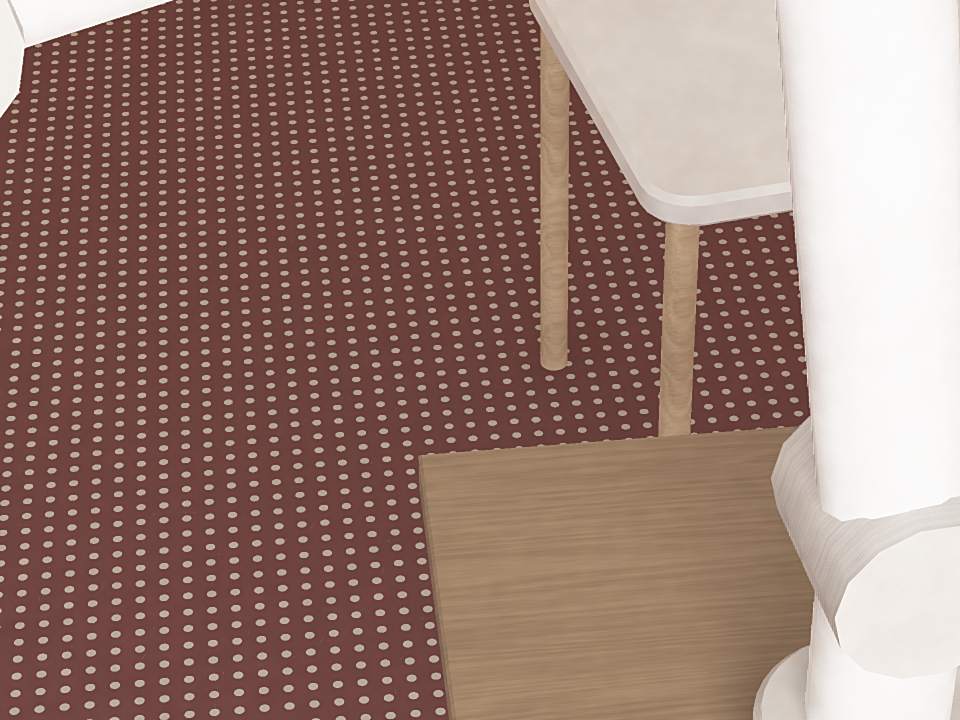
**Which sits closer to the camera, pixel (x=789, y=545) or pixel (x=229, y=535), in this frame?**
Pixel (x=789, y=545).

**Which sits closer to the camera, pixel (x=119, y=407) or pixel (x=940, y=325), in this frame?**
Pixel (x=940, y=325).

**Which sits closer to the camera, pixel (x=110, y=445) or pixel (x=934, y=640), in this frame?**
Pixel (x=934, y=640).

